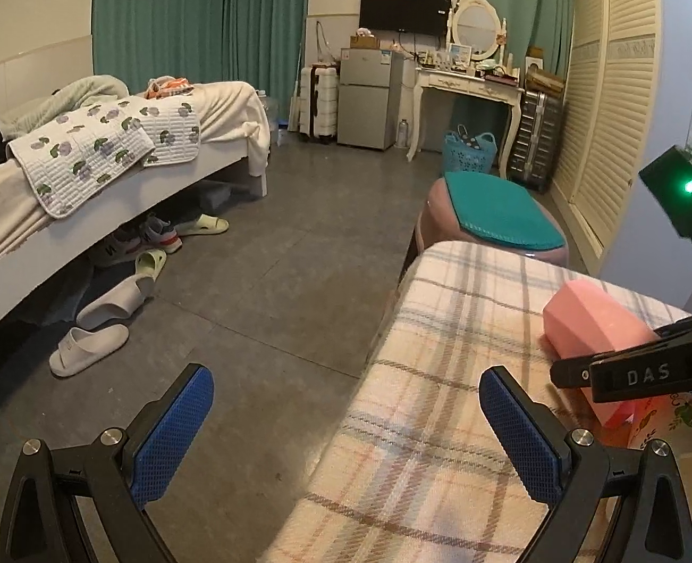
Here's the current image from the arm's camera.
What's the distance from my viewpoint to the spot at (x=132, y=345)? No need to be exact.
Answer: Roughly 78cm.
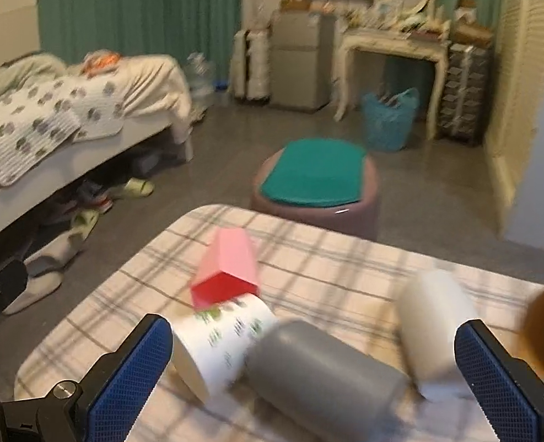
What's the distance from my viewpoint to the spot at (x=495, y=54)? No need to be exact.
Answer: Roughly 179cm.
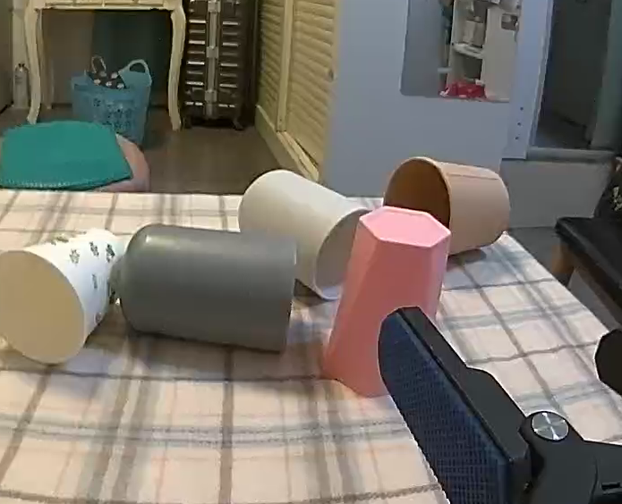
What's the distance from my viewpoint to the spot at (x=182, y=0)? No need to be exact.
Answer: Roughly 223cm.
